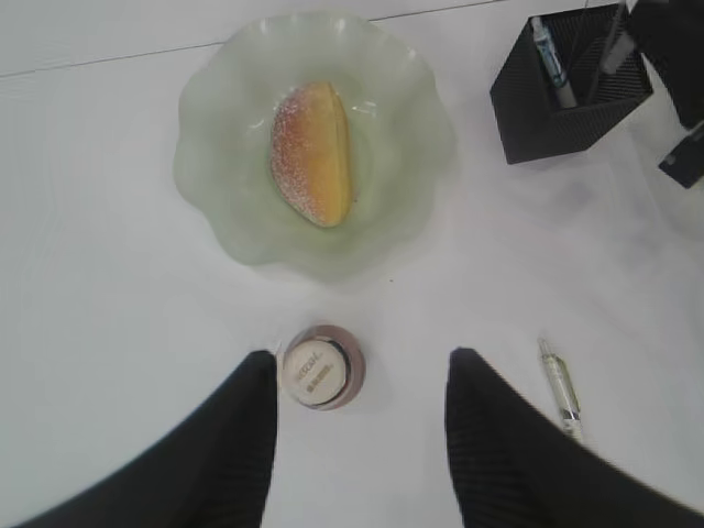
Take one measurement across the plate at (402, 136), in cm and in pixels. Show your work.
Actual span ≈ 21.1 cm
Opposite edges: (179, 118), (445, 166)
Span in pixels = √((445 - 179)² + (166 - 118)²) = 270 px
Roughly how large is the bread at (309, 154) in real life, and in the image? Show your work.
Actual span ≈ 10.9 cm
Opposite edges: (305, 84), (313, 222)
Span in pixels = √((313 - 305)² + (222 - 84)²) = 138 px
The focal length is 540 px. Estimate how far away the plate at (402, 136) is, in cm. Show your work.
Distance = focal length × actual span / span in pixels = 540 × 21.1 / 270 = 42.2 cm
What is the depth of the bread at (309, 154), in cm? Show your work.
Distance = focal length × actual span / span in pixels = 540 × 10.9 / 138 = 42.7 cm
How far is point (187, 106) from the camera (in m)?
0.43
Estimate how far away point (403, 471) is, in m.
0.42
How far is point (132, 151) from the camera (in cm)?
48.0
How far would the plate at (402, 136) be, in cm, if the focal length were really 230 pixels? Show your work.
Distance = focal length × actual span / span in pixels = 230 × 21.1 / 270 = 18.0 cm
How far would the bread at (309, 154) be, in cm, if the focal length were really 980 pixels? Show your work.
Distance = focal length × actual span / span in pixels = 980 × 10.9 / 138 = 77.4 cm
